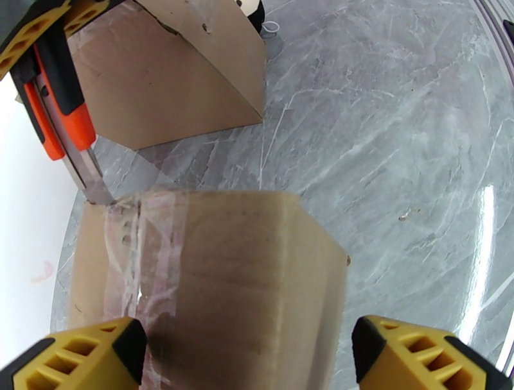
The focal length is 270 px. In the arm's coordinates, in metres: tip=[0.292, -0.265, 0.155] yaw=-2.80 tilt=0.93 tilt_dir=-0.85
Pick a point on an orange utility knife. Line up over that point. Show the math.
Orange utility knife: at (57, 109)
Going straight down, the gripper lands at: (257, 333)
Gap right in the image ≈ -0.060 m
Gap up in the image ≈ 0.080 m
Image right, in the arm's axes = (cos(yaw), sin(yaw)) = (cos(-2.80), sin(-2.80)) = (-0.942, -0.335)
Image up, in the arm's axes = (-sin(yaw), cos(yaw)) = (0.335, -0.942)
Move = gap right · image right + gap up · image up = -0.060 · (-0.942, -0.335) + 0.080 · (0.335, -0.942) = (0.083, -0.055) m
New position = tip + move = (0.292, -0.265) + (0.083, -0.055) = (0.375, -0.320) m
Distance to move = √(0.083² + (-0.055)²) = 0.100 m
Lined up already (within 0.02 m)? 0.100 ≥ 0.02, so no
